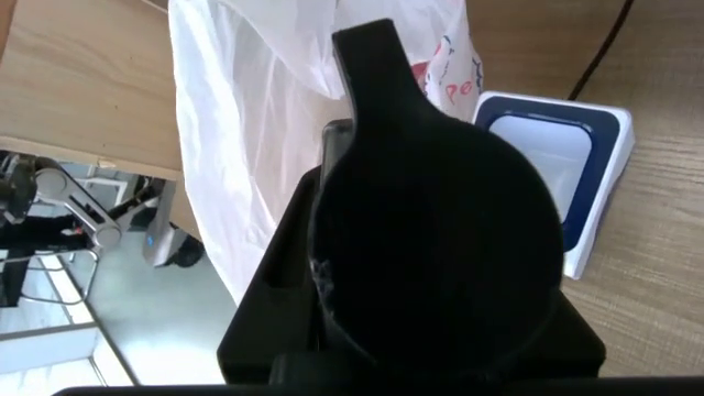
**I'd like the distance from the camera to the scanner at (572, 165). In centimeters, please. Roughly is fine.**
Roughly 22 centimeters.

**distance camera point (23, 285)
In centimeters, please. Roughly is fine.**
The camera is 268 centimeters from point (23, 285).

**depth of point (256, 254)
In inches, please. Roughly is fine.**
Point (256, 254) sits about 11 inches away.

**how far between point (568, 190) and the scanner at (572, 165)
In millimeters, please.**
Around 16 millimeters.

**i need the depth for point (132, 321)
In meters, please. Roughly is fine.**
About 2.33 meters from the camera.

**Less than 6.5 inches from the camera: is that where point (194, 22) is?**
no

